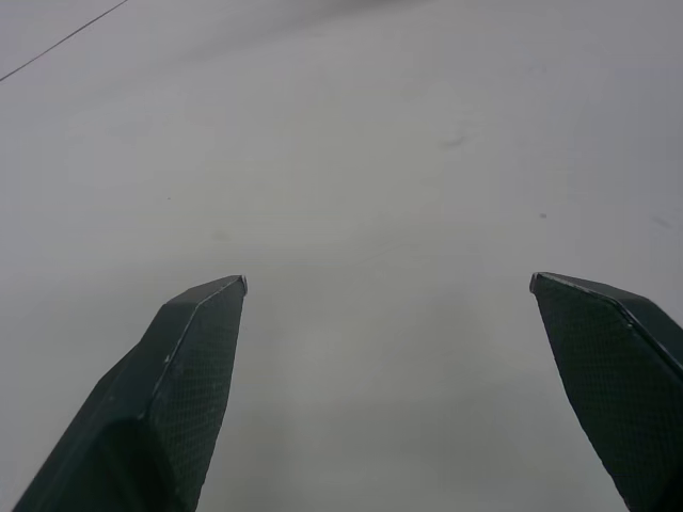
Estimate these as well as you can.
| the spot at pixel (433, 146) z-depth (centimeters) | 17.4 |
| depth to the spot at pixel (626, 332) (centimeters) | 6.8 |
| the spot at pixel (201, 451) camera depth (centimeters) | 7.0 |
